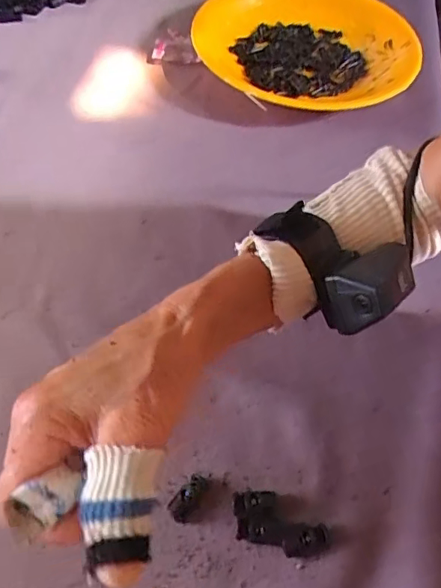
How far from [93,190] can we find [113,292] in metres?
0.112

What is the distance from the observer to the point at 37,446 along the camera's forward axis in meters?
0.217

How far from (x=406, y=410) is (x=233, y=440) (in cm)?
12.3

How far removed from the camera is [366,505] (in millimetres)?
333

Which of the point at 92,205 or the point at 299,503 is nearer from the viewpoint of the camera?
the point at 299,503

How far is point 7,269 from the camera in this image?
426 millimetres

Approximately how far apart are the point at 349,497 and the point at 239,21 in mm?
524

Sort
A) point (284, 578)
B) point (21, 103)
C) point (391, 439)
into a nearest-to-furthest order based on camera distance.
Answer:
point (284, 578)
point (391, 439)
point (21, 103)

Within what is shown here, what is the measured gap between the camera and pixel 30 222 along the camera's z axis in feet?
1.485

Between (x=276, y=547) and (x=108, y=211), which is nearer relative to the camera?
(x=276, y=547)

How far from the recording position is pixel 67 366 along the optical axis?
0.231 metres

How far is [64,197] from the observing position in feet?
1.553

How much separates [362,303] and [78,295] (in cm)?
23.7

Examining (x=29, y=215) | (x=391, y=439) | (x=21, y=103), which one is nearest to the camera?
(x=391, y=439)

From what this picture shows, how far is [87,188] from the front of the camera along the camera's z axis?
47.8cm

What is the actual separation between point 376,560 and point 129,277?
0.262m

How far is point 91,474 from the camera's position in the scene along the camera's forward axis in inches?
8.34

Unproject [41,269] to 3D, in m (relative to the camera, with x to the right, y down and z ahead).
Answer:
(-0.141, -0.020, 0.425)

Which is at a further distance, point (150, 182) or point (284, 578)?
point (150, 182)

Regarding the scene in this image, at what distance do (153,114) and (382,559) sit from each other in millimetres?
438

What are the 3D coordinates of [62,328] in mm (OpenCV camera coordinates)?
(-115, 25, 397)

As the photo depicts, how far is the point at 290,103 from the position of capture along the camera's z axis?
506 millimetres

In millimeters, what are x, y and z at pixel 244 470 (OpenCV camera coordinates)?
(16, 113, 345)
